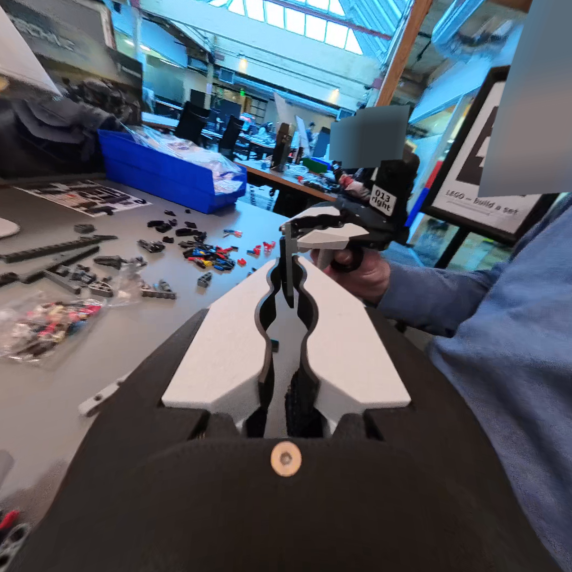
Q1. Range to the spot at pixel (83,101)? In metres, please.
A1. roughly 0.534 m

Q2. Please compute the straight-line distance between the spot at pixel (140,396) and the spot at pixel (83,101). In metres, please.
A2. roughly 0.746 m

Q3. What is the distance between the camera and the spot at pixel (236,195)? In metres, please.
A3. roughly 0.674 m

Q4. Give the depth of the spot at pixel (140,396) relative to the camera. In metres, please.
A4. roughly 0.065 m

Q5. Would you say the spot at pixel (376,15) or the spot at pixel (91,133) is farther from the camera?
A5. the spot at pixel (376,15)

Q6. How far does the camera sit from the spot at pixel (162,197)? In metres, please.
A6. roughly 0.603 m

